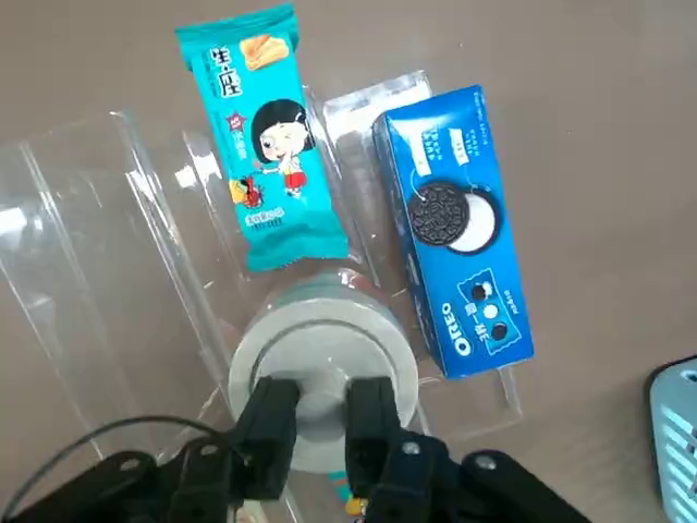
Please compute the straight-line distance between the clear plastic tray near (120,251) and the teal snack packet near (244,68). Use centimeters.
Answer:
19.9
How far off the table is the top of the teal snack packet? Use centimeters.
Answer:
12.6
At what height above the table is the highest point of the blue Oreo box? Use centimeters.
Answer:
8.5
